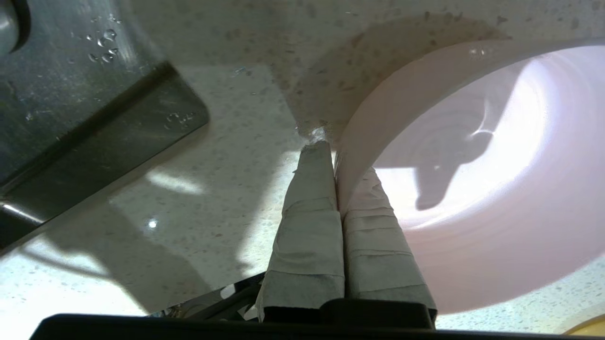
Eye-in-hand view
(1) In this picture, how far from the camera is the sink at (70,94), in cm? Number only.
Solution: 35.1
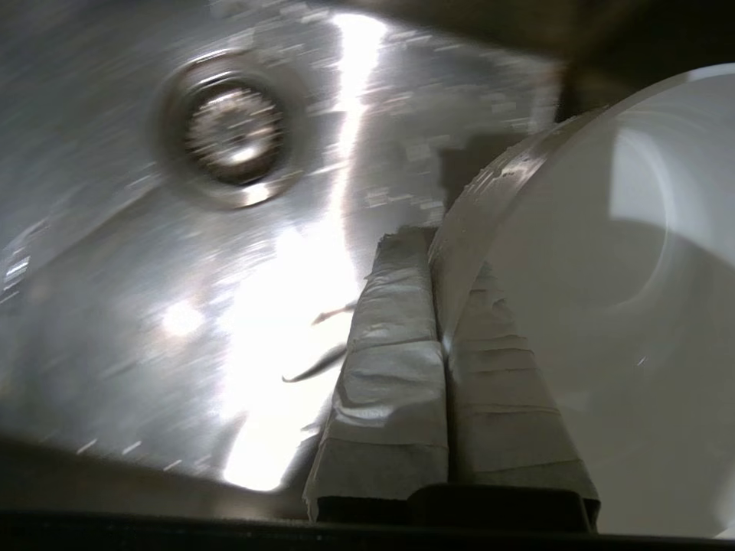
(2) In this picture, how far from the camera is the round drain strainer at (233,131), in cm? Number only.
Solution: 38.8
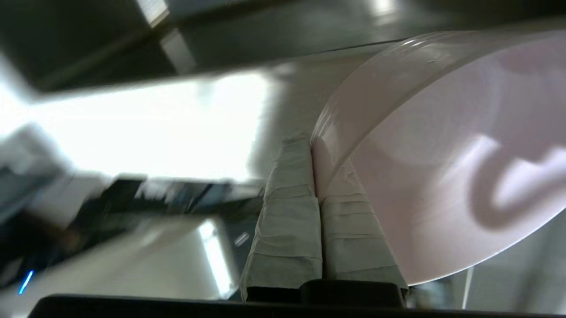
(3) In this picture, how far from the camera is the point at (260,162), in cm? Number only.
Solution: 23.3
